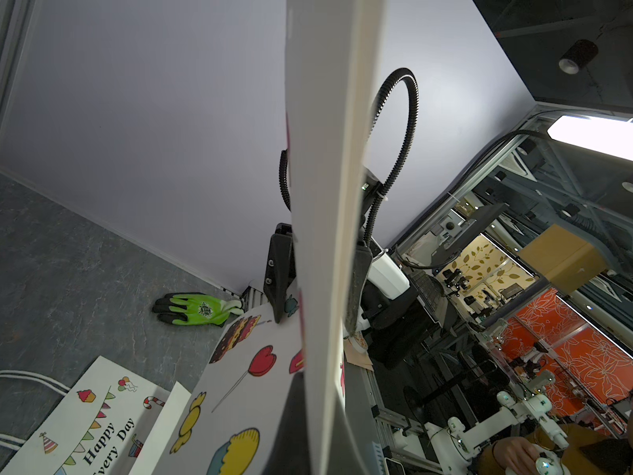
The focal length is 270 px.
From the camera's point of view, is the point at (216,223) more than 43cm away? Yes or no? Yes
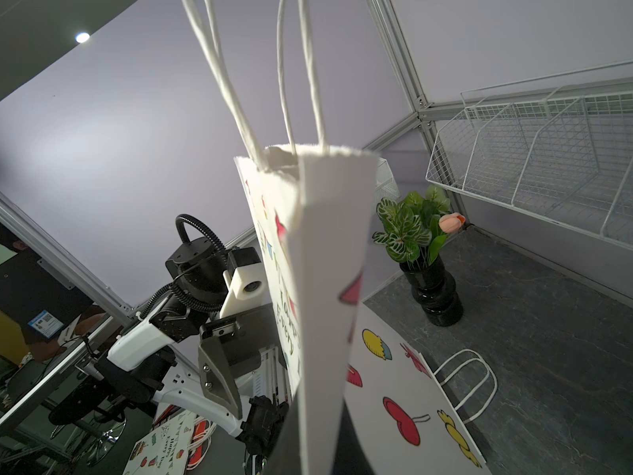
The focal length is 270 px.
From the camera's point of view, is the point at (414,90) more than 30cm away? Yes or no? Yes
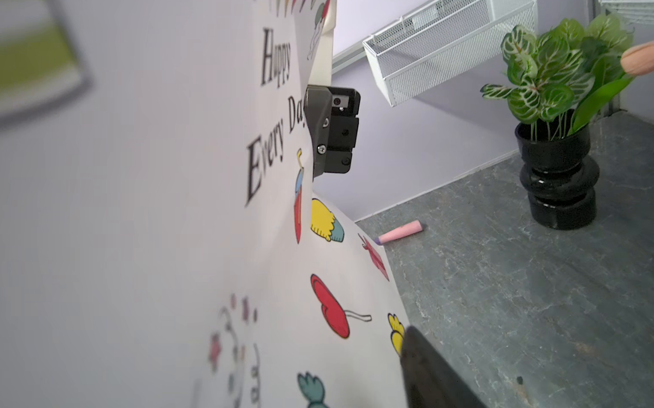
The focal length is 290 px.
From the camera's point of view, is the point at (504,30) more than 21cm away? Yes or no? Yes
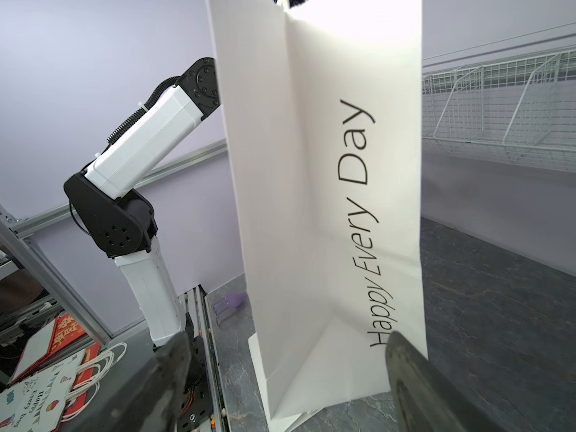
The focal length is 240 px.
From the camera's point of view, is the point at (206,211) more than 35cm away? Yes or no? Yes
